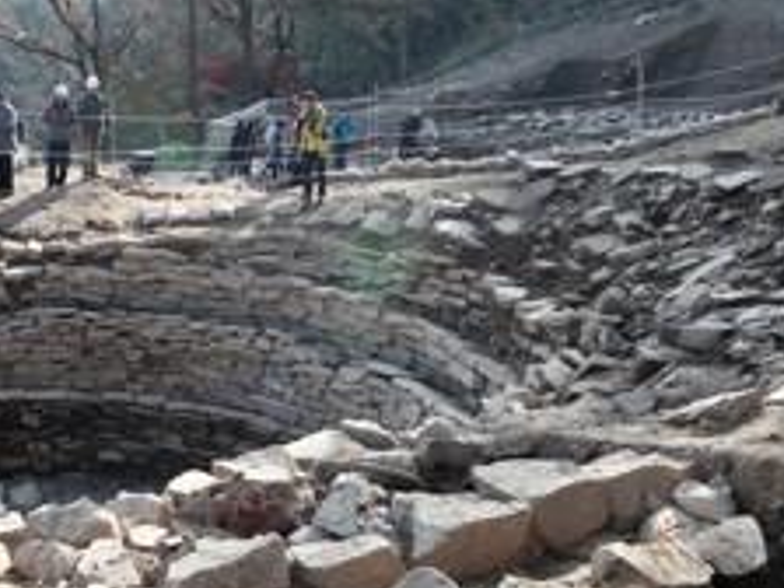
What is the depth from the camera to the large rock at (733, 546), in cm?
524.2
